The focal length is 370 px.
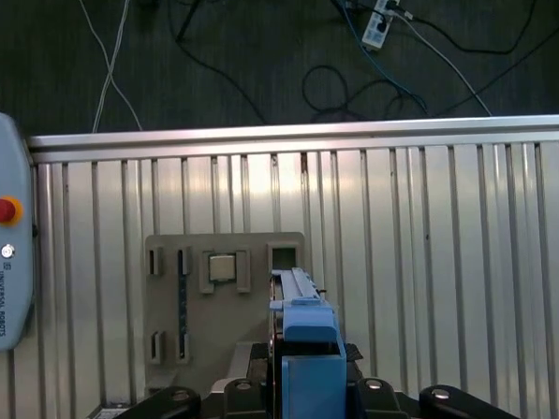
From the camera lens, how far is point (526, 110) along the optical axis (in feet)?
4.537

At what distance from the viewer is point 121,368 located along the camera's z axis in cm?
48.1

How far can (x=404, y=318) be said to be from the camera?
49.2 cm

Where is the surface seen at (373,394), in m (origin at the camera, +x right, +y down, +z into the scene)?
(0.027, 0.054, 0.106)

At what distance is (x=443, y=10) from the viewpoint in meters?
1.383

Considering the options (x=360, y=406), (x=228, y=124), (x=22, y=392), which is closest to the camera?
(x=360, y=406)

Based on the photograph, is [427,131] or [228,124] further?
[228,124]

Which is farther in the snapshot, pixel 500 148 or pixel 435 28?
pixel 435 28

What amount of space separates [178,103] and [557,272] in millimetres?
1214

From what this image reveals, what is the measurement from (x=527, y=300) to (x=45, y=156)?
2.221 ft

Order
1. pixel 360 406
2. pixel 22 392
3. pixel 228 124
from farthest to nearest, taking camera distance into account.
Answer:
1. pixel 228 124
2. pixel 22 392
3. pixel 360 406

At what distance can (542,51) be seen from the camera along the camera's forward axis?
1.399 metres

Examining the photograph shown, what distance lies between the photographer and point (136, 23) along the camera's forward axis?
4.436 ft

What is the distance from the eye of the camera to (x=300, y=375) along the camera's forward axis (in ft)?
0.389

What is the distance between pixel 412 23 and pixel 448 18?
5.56 inches

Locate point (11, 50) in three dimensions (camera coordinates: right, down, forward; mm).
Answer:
(-977, -579, 1350)

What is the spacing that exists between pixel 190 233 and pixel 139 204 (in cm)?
7.9

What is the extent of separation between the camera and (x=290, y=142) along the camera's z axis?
1.644 feet

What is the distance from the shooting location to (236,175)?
49.8cm

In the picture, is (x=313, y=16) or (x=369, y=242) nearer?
(x=369, y=242)

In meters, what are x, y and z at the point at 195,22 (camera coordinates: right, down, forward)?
(-0.306, -0.677, 1.352)

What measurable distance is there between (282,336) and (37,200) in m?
0.493

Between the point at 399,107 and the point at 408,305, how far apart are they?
1.036 m
